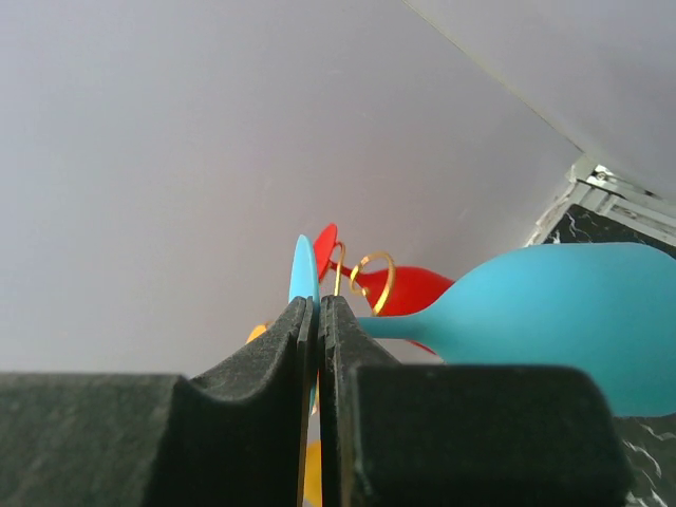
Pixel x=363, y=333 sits 0.106 m from the camera.
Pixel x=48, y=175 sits 0.458 m from the camera.
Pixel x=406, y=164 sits 0.551 m from the camera.
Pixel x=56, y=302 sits 0.526 m from the camera.
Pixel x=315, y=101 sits 0.490 m from the camera.
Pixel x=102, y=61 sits 0.421 m from the camera.
